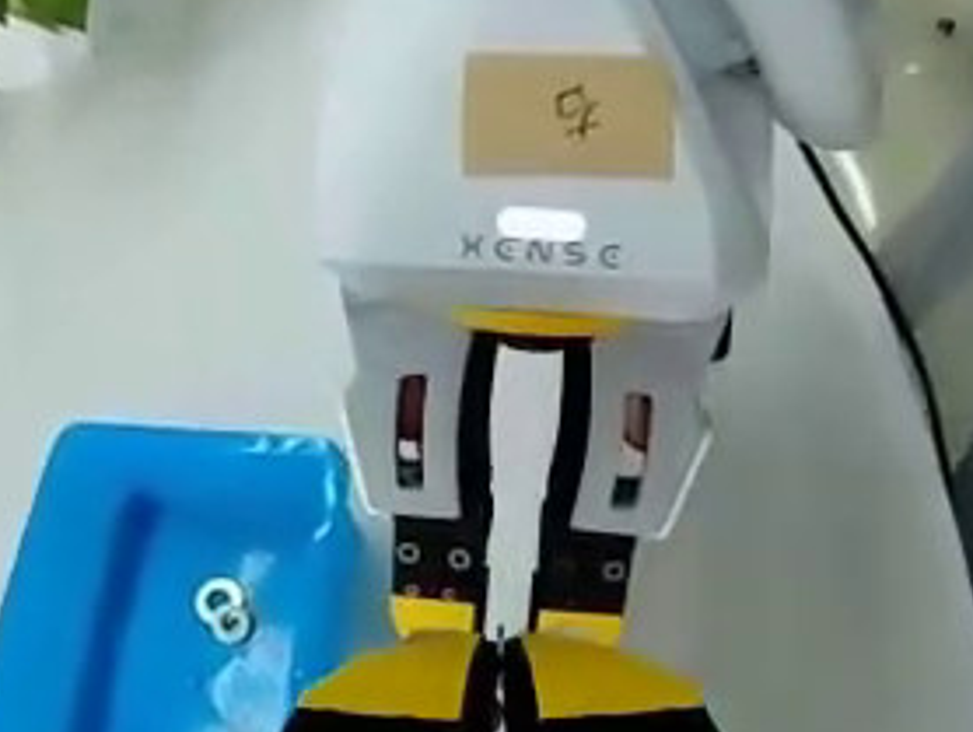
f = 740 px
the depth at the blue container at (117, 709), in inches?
Approx. 8.8 in.
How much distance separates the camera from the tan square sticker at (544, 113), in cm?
Approx. 8.8 cm.
